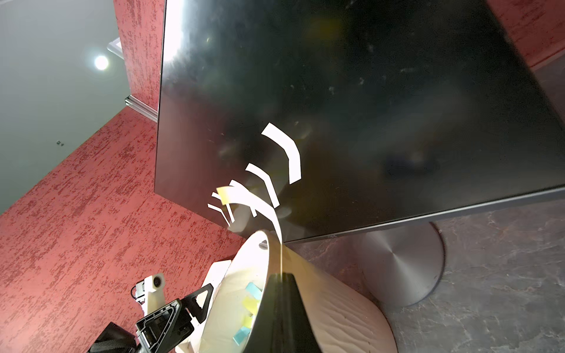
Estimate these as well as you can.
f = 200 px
* **the surface at (470, 196) to the surface at (301, 309) straight line (inches):** 9.3
* **the surface at (253, 153) to the surface at (122, 335) straight line (inches):** 17.7
* **the surface at (396, 326) to the surface at (75, 241) straight line (inches):** 37.7
* **the surface at (75, 241) depth (inches):** 26.1
* **the surface at (149, 158) z-depth (inches):** 34.1
* **camera range to the surface at (122, 335) (inches):** 15.6
